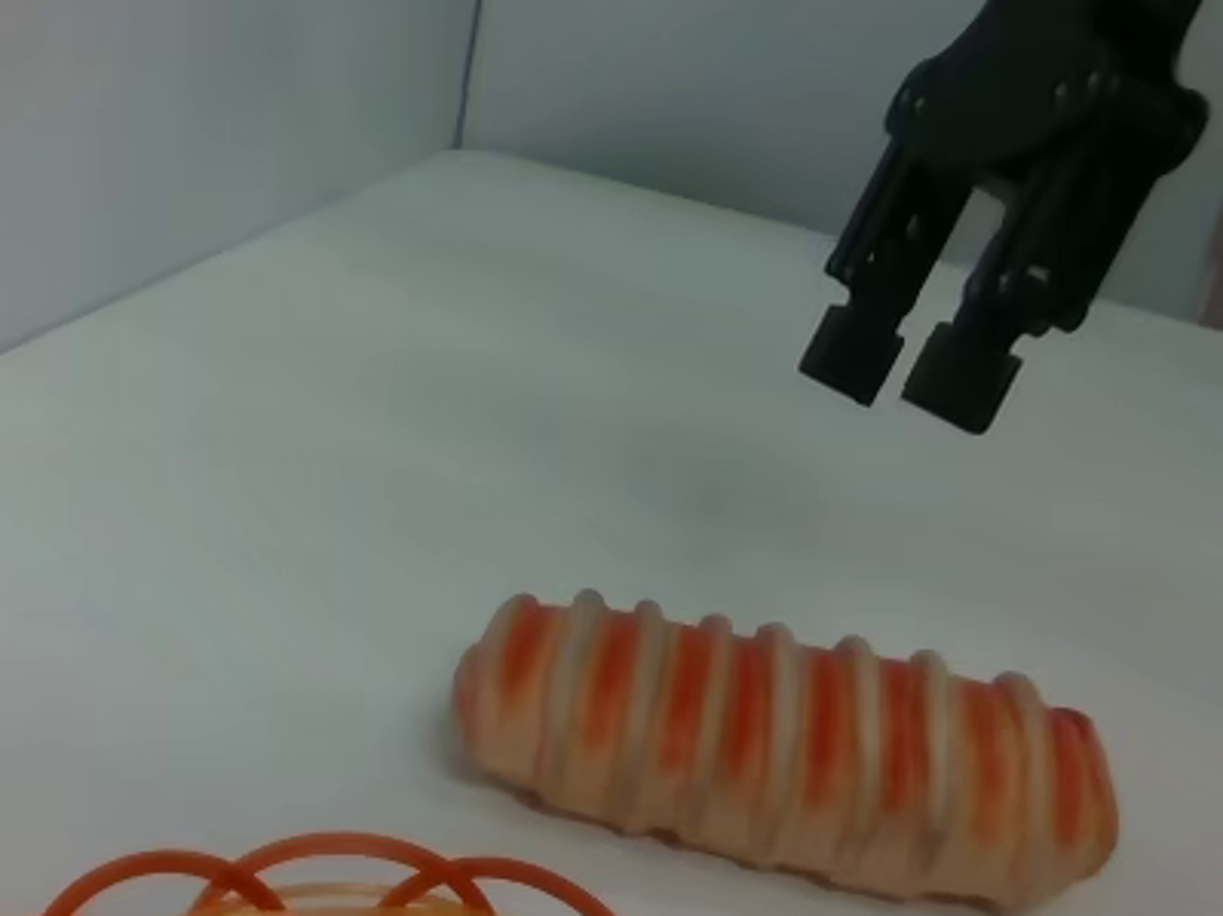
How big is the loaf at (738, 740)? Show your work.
Actual span ≈ 14.3 cm
Edges: (456, 682), (1116, 819)
Span in pixels = √((1116 − 456)² + (819 − 682)²) = 674 px
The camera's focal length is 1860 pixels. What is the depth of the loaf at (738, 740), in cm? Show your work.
Depth = focal length × actual span ÷ span in pixels = 1860 × 14.3 ÷ 674 = 39.5 cm
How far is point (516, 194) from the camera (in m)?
0.845
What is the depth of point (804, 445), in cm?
62.5
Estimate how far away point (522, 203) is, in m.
0.837
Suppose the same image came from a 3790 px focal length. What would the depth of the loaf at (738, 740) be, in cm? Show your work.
Depth = focal length × actual span ÷ span in pixels = 3790 × 14.3 ÷ 674 = 80.4 cm
